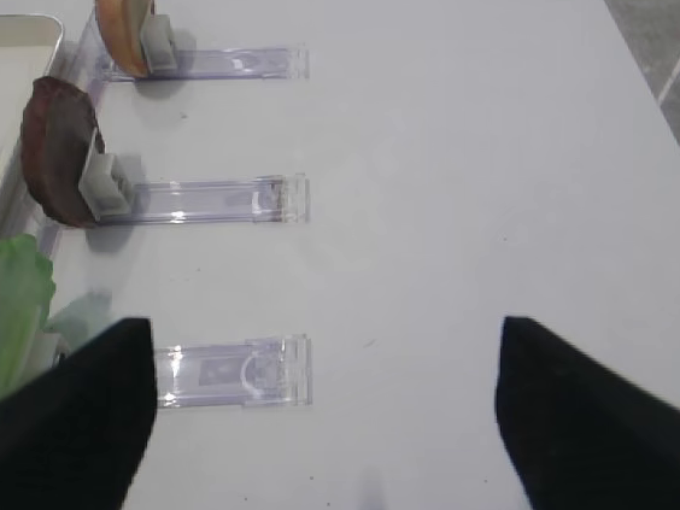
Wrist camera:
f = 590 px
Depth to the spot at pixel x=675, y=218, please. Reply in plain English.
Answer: The image puts the spot at pixel x=675, y=218 at a depth of 39.6cm.
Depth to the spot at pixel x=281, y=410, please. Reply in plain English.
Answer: The image puts the spot at pixel x=281, y=410 at a depth of 32.3cm.
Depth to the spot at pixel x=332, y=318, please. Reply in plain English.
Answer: The image puts the spot at pixel x=332, y=318 at a depth of 35.4cm.
